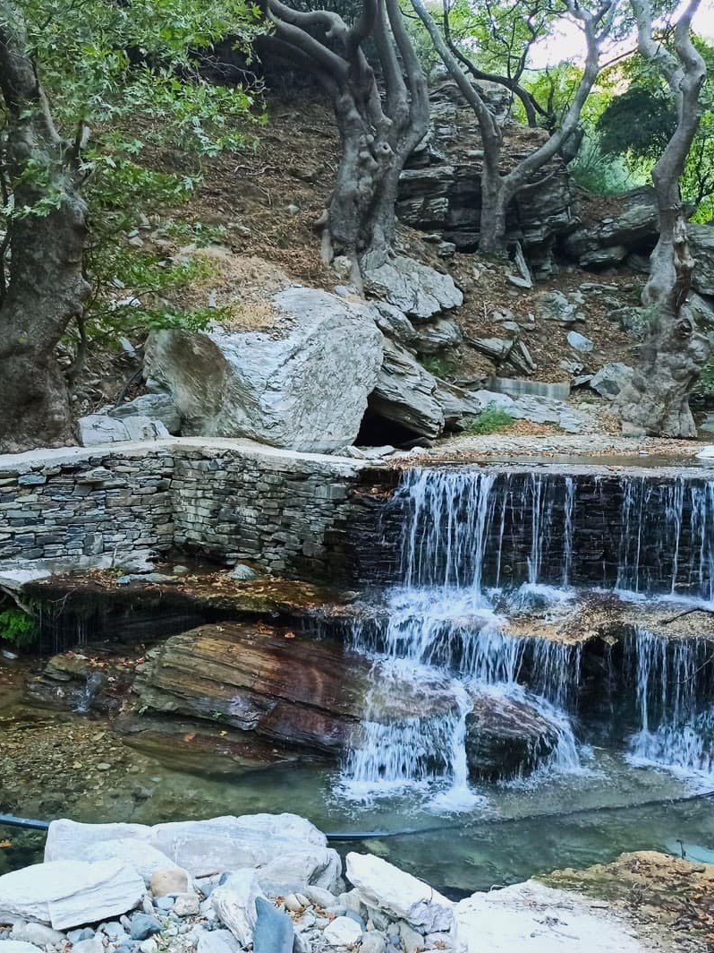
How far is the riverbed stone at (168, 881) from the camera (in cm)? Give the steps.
Endpoints: (148, 881), (192, 881)
Actual span ≈ 16.7 cm
Span in pixels = 192 − 148 = 44 px
Focal length ≈ 760 px
Distance from the camera = focal length × actual span ÷ span in pixels = 760 × 16.7 ÷ 44 = 288.5 cm
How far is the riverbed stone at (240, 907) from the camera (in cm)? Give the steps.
Endpoints: (244, 868), (244, 947)
Actual span ≈ 27.5 cm
Span in pixels = 947 − 868 = 79 px
Distance from the camera = focal length × actual span ÷ span in pixels = 760 × 27.5 ÷ 79 = 264.6 cm
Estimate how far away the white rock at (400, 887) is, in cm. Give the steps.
Endpoints: (345, 865), (453, 926)
Actual span ≈ 45.1 cm
Span in pixels = √((453 − 345)² + (926 − 865)²) = 124 px
Distance from the camera = focal length × actual span ÷ span in pixels = 760 × 45.1 ÷ 124 = 276.4 cm
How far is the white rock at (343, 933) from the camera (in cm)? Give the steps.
Endpoints: (322, 932), (363, 932)
Actual span ≈ 14.5 cm
Span in pixels = 363 − 322 = 41 px
Distance from the camera = focal length × actual span ÷ span in pixels = 760 × 14.5 ÷ 41 = 268.8 cm
